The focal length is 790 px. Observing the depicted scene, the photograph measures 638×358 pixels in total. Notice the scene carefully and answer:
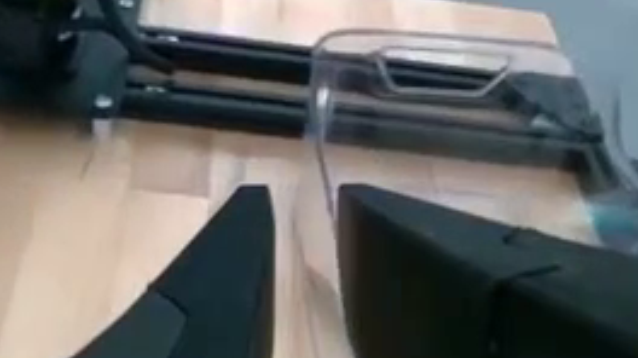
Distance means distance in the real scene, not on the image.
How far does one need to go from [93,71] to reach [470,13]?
336 mm

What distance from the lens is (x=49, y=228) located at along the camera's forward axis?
42.1 centimetres

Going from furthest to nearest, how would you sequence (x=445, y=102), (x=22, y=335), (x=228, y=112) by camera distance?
(x=445, y=102) > (x=228, y=112) > (x=22, y=335)

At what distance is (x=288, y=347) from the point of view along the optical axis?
0.40 metres

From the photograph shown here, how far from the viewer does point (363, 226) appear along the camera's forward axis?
0.10 meters

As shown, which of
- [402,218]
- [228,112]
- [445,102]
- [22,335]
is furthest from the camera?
[445,102]

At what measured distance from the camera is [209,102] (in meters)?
0.50

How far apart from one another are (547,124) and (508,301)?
1.645 ft

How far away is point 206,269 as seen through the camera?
0.259 feet

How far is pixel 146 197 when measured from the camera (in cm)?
45.1

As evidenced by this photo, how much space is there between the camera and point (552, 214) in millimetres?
515

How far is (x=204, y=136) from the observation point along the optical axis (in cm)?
49.6

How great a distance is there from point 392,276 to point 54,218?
368mm

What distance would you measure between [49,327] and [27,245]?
52 mm

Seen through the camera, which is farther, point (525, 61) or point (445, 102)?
point (525, 61)

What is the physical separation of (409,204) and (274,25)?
0.51 m

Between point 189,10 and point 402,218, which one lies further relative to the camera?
point 189,10

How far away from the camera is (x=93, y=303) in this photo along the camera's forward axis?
1.297 ft

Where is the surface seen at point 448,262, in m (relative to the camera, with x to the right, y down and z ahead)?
(0.012, 0.008, 0.078)

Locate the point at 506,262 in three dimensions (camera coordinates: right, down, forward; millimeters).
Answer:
(17, 7, 74)

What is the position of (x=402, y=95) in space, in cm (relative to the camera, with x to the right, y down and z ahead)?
(5.6, -5.8, 54.4)

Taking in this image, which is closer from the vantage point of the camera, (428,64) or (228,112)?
(228,112)

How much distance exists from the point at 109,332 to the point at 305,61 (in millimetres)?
483
